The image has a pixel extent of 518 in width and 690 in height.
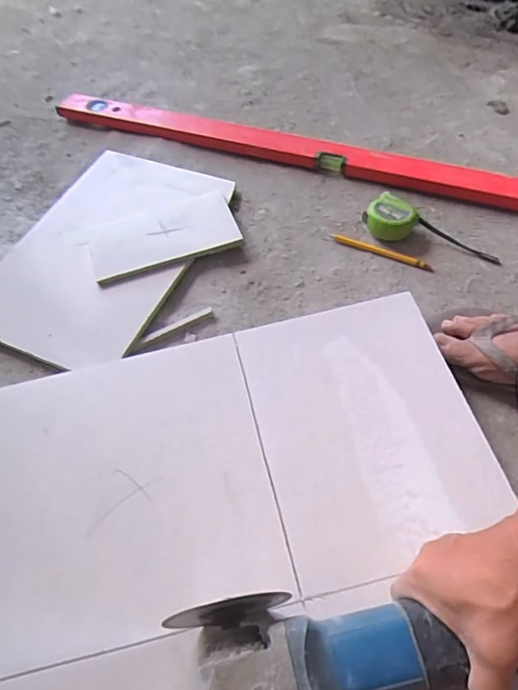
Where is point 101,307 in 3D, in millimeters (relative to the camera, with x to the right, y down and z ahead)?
(-201, -48, 643)

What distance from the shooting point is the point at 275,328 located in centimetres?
57.7

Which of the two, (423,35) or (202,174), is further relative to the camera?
(423,35)

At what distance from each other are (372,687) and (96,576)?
251mm

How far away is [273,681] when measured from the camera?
13.12 inches

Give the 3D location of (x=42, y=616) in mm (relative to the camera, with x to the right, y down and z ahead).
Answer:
(-188, 235, 436)

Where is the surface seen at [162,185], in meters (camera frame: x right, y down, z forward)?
(-0.146, -0.240, 0.757)

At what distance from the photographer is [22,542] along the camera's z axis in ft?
1.54

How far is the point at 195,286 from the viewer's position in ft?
2.19

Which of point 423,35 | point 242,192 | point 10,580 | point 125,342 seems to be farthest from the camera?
point 423,35

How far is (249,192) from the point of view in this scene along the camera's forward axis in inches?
29.79

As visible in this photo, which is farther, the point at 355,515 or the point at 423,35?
the point at 423,35

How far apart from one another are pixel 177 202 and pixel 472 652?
2.059 ft

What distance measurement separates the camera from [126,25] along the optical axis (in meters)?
1.04

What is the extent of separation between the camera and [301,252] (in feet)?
2.27

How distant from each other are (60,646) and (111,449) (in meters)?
0.17

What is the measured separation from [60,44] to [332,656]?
3.766 feet

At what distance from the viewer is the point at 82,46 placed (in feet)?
3.29

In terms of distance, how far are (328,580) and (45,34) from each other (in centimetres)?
115.2

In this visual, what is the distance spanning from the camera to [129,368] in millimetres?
561

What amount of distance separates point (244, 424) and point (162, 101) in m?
0.66

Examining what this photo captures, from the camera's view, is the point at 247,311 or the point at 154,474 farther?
the point at 247,311

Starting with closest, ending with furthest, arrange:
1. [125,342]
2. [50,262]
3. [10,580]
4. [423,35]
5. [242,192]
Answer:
1. [10,580]
2. [125,342]
3. [50,262]
4. [242,192]
5. [423,35]
